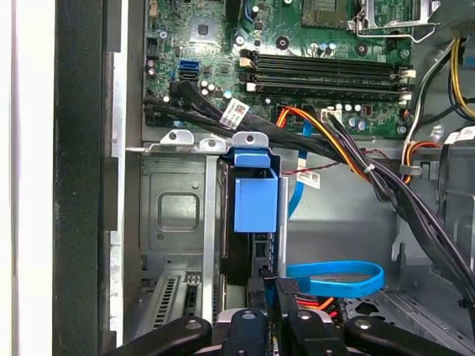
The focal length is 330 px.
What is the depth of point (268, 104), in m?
0.299
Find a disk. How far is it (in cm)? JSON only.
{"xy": [238, 249], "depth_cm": 16.6}
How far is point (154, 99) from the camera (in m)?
0.277
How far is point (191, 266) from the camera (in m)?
0.311
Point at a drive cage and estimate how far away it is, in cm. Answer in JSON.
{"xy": [180, 212], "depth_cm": 31.1}
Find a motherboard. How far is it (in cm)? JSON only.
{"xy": [318, 34], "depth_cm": 30.6}
